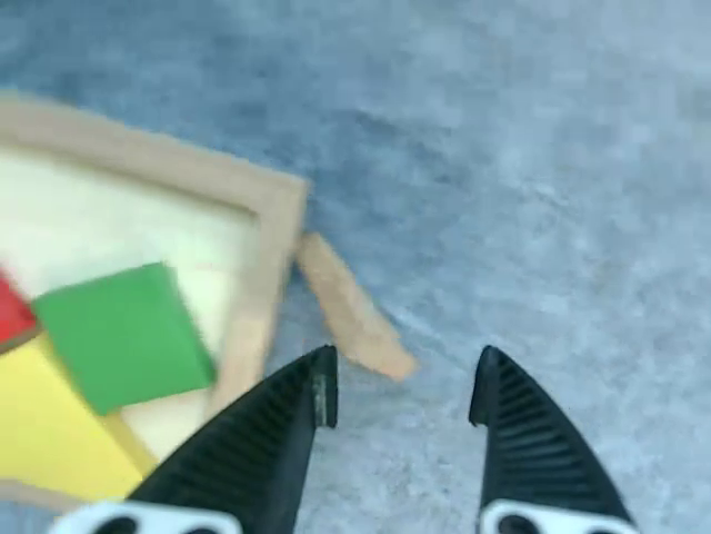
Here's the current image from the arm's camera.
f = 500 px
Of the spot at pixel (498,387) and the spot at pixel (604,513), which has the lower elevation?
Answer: The spot at pixel (498,387).
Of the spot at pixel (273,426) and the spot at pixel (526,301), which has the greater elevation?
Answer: The spot at pixel (273,426).
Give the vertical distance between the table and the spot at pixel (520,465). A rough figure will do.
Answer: 2 inches.
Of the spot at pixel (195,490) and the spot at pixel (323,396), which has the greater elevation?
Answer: The spot at pixel (195,490).
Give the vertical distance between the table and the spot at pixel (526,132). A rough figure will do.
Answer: 0 inches.
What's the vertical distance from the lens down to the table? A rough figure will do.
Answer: 5 inches.
